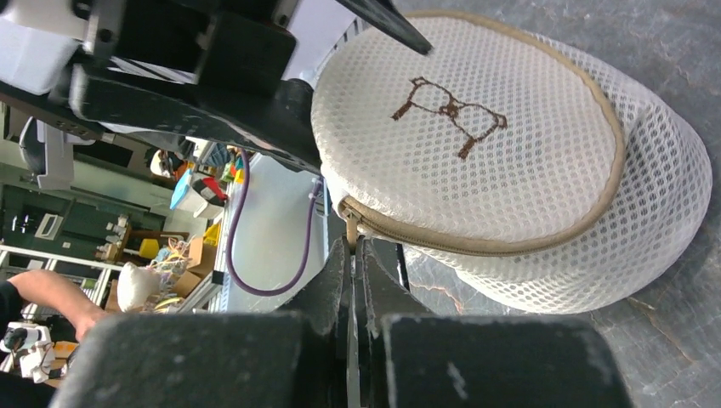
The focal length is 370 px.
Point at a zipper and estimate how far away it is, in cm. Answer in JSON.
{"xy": [356, 220], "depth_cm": 15.4}
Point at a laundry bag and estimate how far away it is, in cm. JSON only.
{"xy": [512, 161], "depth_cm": 16.6}
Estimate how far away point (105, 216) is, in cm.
466.5
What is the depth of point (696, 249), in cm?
18.9
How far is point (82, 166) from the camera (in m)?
4.61
